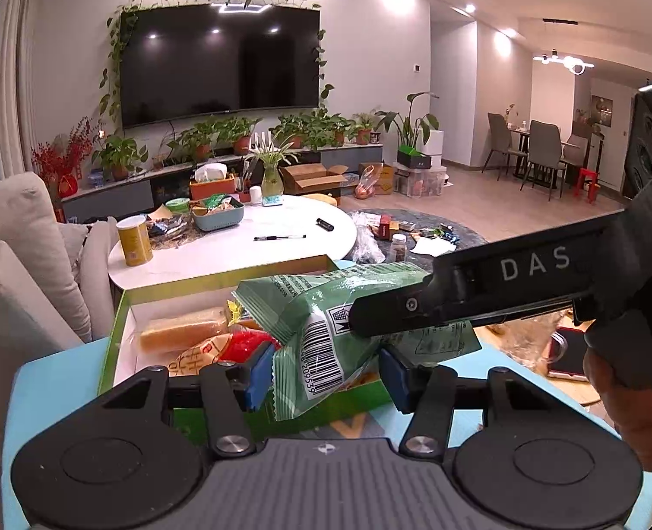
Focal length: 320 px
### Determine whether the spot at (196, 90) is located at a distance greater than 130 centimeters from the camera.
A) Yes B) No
A

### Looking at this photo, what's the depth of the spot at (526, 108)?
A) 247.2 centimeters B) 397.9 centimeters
B

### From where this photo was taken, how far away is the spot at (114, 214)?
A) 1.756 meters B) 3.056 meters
A

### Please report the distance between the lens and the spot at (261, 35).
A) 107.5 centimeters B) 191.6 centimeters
B

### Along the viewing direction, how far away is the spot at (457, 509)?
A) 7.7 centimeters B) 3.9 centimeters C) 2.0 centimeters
B

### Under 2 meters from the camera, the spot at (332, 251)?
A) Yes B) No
A

